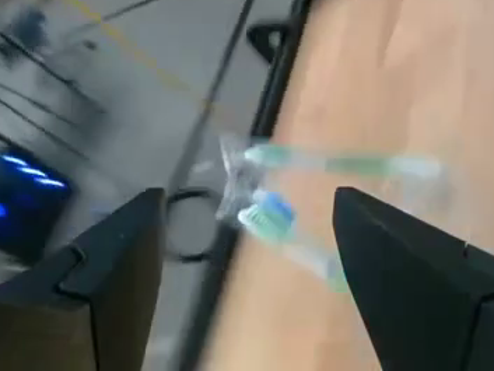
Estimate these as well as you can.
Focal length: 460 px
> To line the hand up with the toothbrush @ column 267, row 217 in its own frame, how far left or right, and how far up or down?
right 26 millimetres; down 85 millimetres
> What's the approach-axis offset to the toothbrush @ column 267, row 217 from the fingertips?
132 millimetres
